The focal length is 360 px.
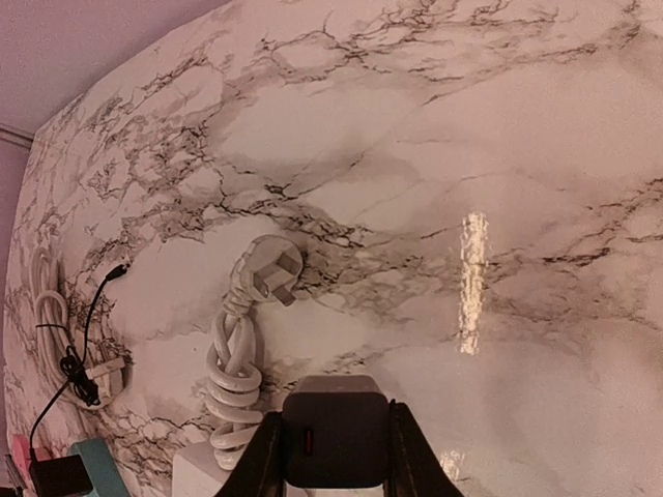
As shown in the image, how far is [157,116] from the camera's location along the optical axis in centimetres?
28.2

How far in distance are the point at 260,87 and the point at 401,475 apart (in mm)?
229

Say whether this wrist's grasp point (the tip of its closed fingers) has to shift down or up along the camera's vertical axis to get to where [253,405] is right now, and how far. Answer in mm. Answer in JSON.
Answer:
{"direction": "down", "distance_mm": 37}

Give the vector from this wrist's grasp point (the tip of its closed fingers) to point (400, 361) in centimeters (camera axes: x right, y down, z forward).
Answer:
(3.3, 0.0, 5.7)

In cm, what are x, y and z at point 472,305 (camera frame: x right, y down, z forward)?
(6.3, 2.5, 14.0)

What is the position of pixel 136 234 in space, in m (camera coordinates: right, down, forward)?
(-0.152, -0.009, 0.264)

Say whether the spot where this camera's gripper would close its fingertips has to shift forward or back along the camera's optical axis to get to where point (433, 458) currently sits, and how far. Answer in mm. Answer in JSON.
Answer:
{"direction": "back", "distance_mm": 27}

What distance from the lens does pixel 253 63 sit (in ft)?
0.757

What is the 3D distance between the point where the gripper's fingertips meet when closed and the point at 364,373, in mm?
67

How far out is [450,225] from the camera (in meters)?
0.150

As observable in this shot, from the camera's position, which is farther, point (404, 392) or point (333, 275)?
point (333, 275)

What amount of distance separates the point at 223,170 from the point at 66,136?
1.259ft

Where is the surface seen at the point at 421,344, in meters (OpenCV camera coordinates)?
(0.043, 0.043, 0.148)

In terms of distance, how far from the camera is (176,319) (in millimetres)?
224

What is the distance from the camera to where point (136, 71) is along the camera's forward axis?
1.084ft

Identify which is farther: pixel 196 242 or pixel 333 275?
pixel 196 242

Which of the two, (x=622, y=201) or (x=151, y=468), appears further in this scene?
(x=151, y=468)

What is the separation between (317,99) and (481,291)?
13.7cm

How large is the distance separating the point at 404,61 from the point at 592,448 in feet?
0.685

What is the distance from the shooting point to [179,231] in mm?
236

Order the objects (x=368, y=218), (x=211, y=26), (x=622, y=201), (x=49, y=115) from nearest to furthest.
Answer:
1. (x=622, y=201)
2. (x=368, y=218)
3. (x=211, y=26)
4. (x=49, y=115)

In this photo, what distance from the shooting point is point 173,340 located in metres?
0.223

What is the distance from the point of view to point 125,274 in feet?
0.866

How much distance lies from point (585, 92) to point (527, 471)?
0.562 feet

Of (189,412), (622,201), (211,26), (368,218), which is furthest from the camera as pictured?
(211,26)

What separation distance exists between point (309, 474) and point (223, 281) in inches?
5.68

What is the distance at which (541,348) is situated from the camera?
0.123 meters
